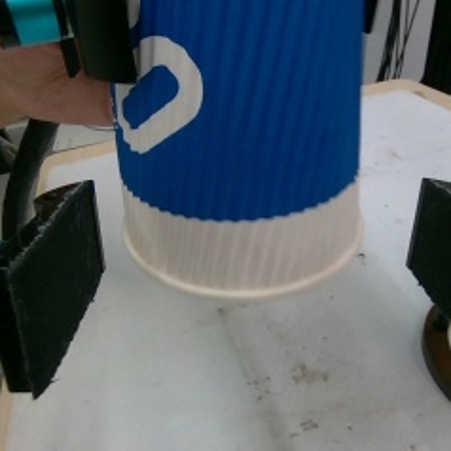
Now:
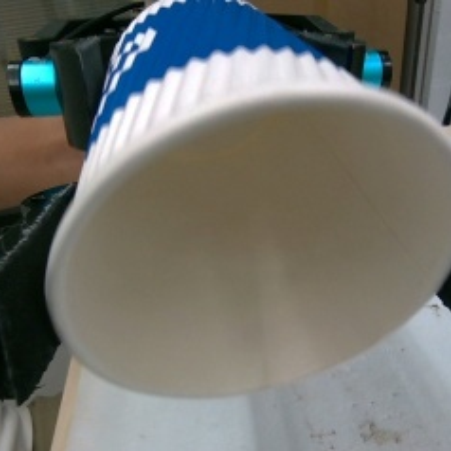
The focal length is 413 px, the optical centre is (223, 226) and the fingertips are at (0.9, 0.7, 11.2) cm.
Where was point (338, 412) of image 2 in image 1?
[272, 359]
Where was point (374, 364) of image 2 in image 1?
[305, 313]
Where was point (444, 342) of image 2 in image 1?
[369, 287]
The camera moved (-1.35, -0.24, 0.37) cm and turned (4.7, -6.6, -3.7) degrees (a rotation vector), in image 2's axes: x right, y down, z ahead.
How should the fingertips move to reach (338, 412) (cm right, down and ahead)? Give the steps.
Match in image 1: (272, 359)
Lens distortion: small
With the camera's turn undone = (272, 359) rotated by (-4.7, 6.6, 3.7) degrees = (313, 405)
Shift in x = 313 − 338 = -25 px
Pixels from centre = 313 − 223 = 90 px
Depth = (focal length × move right − pixels from centre × move ahead) / shift = (413 × (-1.35) − 90 × 0.37) / (-25) = (-557.55 − 33.3) / (-25) = -590.85 / (-25) = 23.6 cm
Right of the camera = (x − centre x) × depth / focal length = (338 − 223) × 23.6 / 413 = 6.6 cm
Down from the camera = (y − centre y) × depth / focal length = (412 − 226) × 23.6 / 413 = 10.6 cm
Offset = (right, down, depth) − fingertips = (6.6, 10.6, 23.6) − (0.9, 0.7, 11.2) = (5.7, 9.9, 12.4) cm
Between the fingers? no
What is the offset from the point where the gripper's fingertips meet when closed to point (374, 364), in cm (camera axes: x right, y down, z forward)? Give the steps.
Match in image 1: (305, 313)
Lens distortion: small
With the camera's turn undone = (305, 313) rotated by (-4.7, 6.6, 3.7) degrees = (351, 359)
Shift in x = 351 − 374 = -23 px
Pixels from centre = 351 − 223 = 128 px
Depth = (focal length × move right − pixels from centre × move ahead) / shift = (413 × (-1.35) − 128 × 0.37) / (-23) = (-557.55 − 47.36) / (-23) = -604.91 / (-23) = 26.3 cm
Right of the camera = (x − centre x) × depth / focal length = (374 − 223) × 26.3 / 413 = 9.6 cm
Down from the camera = (y − centre y) × depth / focal length = (364 − 226) × 26.3 / 413 = 8.8 cm
Offset = (right, down, depth) − fingertips = (9.6, 8.8, 26.3) − (0.9, 0.7, 11.2) = (8.7, 8.1, 15.1) cm
Between the fingers? no
